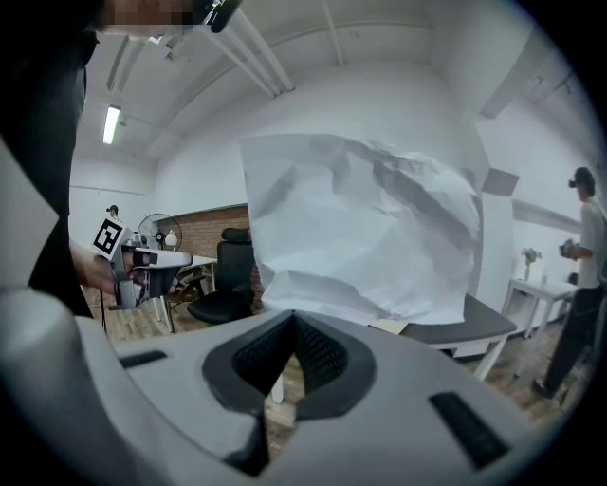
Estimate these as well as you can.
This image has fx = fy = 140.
Operator: What depth does the camera see the surface at (193, 288) at?
Robot: About 1.35 m
Operator: Of the surface at (177, 232) and the surface at (245, 216), which has the smaller depth?
Robot: The surface at (245, 216)
Operator: At what distance from the camera does the surface at (174, 188) appear?
Robot: About 2.17 m
Operator: what depth is the surface at (281, 121) at
Robot: About 1.28 m
Operator: Quick sanity check: the surface at (220, 171) more than 1 m out from the camera?
Robot: Yes
Operator: Find the distance between the surface at (174, 165) and the camera.
Robot: About 2.20 m
